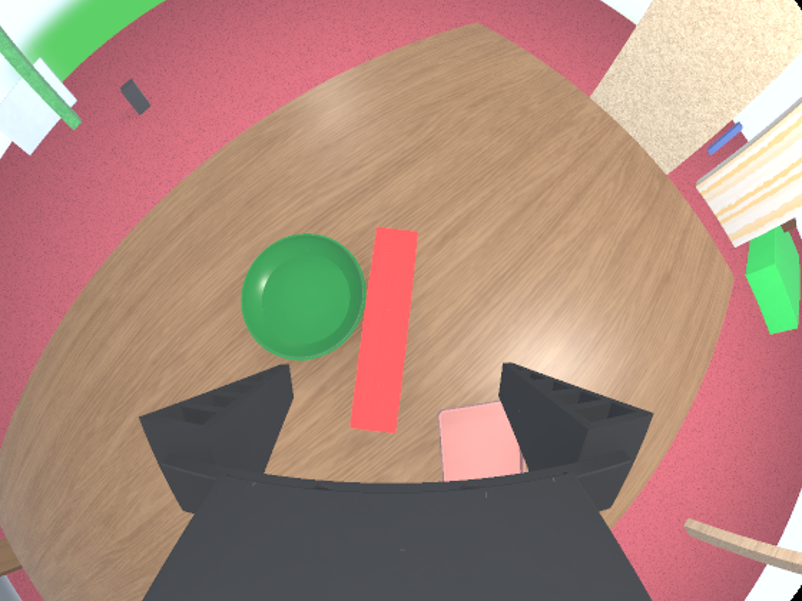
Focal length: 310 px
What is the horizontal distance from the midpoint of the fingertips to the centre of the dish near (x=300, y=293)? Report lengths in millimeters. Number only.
116
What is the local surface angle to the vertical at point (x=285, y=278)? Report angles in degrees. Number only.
90
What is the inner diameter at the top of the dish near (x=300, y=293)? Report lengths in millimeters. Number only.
124
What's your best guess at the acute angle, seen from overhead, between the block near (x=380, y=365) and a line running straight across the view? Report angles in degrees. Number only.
84
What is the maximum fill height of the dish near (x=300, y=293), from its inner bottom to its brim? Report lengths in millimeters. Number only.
17
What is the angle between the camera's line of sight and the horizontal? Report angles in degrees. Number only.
77
